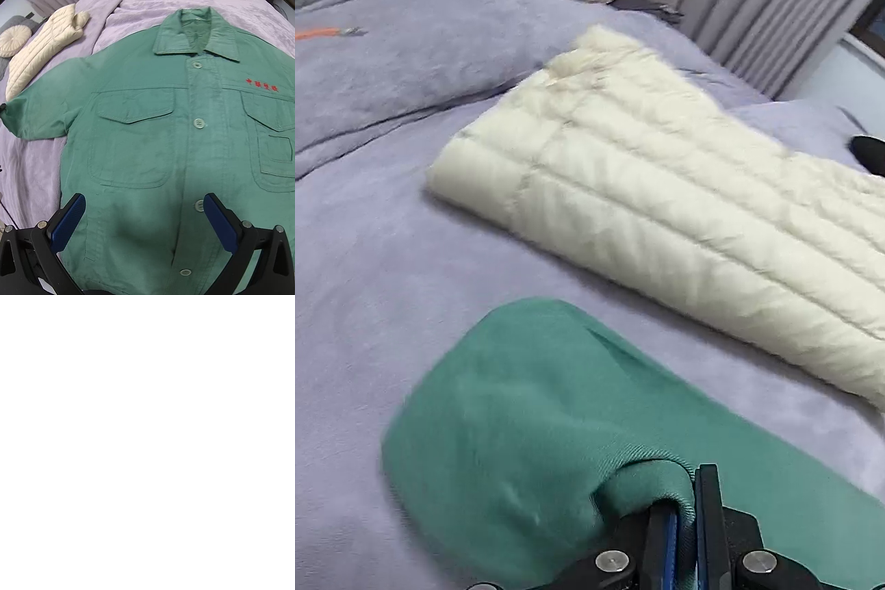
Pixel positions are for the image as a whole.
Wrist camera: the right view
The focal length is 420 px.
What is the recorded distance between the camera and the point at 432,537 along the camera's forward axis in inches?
5.64

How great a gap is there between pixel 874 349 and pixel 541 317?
22.3 centimetres

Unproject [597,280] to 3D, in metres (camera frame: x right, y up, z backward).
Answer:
(0.005, 0.010, -0.276)

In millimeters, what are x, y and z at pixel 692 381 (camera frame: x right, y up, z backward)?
(63, -53, -249)

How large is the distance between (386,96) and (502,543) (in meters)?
0.402

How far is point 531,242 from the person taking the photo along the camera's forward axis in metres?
0.271

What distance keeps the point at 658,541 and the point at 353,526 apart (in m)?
0.147

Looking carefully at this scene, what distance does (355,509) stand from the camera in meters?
0.148

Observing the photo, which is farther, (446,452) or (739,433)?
(739,433)

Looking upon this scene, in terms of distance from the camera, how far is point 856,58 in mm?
1302

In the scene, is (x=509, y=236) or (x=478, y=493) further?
(x=509, y=236)

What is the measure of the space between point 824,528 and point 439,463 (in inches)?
8.63

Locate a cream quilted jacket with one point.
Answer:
(686, 208)

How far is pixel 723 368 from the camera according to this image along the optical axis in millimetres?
260

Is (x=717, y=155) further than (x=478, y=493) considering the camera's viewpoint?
Yes

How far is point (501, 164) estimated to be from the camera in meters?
0.255

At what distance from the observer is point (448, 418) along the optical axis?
0.554 ft

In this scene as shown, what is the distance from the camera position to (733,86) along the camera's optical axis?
42.33 inches

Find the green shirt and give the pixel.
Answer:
(520, 422)
